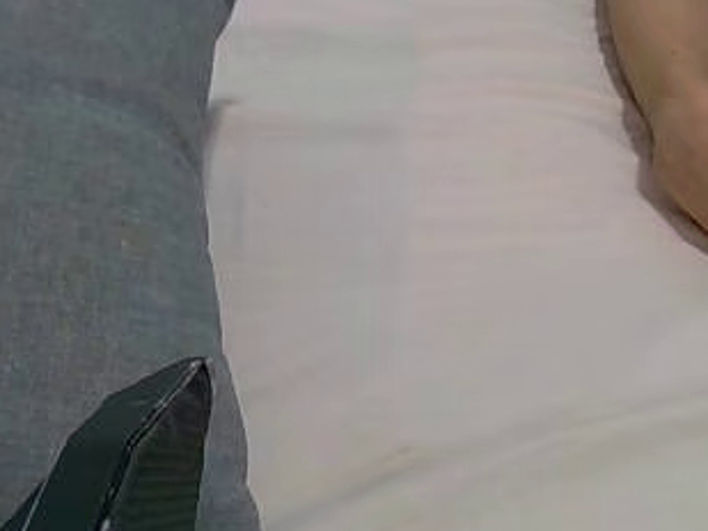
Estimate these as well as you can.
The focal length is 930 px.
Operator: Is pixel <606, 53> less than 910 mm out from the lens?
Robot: Yes.
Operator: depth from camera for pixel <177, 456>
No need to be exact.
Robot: The distance between the camera and pixel <177, 456> comes out to 100 mm.
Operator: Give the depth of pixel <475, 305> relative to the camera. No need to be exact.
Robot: Relative to the camera, pixel <475, 305> sits at a depth of 398 mm.
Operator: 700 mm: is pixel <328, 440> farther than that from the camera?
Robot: No.
